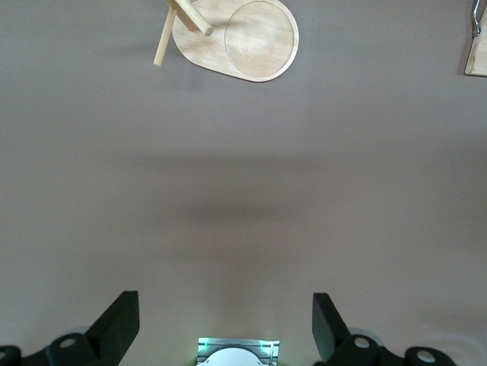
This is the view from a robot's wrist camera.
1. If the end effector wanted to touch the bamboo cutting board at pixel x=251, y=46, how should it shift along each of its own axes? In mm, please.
right by 19; up by 269; forward by 359
